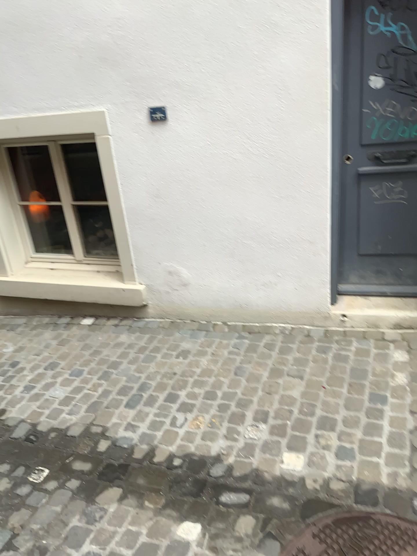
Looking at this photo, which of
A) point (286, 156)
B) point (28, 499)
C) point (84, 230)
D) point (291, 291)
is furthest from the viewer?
point (84, 230)

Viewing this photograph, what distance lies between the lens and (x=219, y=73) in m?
2.49

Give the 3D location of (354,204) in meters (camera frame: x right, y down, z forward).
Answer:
(0.87, -0.40, 2.76)

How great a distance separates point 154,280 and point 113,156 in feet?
2.85

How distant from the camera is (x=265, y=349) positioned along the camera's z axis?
2.84 metres

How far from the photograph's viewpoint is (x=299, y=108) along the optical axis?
2426 millimetres

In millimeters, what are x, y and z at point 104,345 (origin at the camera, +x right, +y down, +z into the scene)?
(-708, 503, 3180)

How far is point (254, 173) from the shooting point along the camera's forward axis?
104 inches

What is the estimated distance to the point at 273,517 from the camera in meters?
1.82

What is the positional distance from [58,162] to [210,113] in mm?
1314

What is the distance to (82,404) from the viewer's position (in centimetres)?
263

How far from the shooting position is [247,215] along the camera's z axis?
9.09 ft

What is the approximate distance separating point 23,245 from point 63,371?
4.30ft

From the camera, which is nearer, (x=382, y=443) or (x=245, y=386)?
(x=382, y=443)

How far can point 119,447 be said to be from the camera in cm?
229

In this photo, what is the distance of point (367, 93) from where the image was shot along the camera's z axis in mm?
2490

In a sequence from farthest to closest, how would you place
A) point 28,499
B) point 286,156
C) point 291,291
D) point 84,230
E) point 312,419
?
point 84,230, point 291,291, point 286,156, point 312,419, point 28,499

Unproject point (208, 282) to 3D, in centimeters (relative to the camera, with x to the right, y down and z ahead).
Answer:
(1, 7, 305)

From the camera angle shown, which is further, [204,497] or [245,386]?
[245,386]

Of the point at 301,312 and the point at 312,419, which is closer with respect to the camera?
the point at 312,419

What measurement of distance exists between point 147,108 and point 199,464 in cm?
196

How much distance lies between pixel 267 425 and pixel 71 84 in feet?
7.43

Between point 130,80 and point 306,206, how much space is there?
124cm
